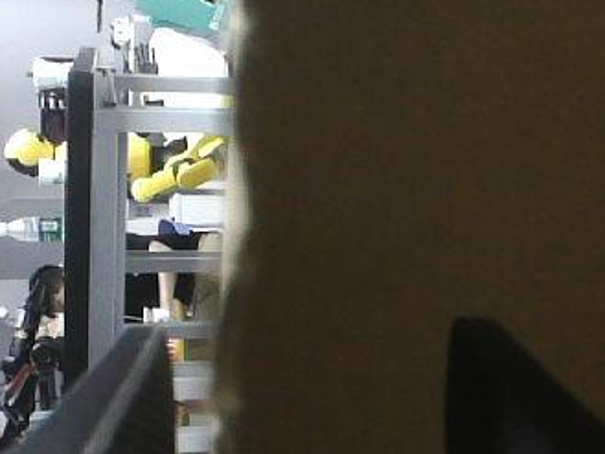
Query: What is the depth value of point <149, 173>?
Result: 3.33 meters.
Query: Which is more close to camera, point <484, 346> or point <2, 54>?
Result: Point <484, 346>.
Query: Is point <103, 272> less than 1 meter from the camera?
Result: No.
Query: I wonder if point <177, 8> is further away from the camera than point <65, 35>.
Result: No.
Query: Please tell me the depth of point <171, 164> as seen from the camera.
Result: 3.32 meters.
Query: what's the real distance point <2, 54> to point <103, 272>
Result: 3.77 meters.
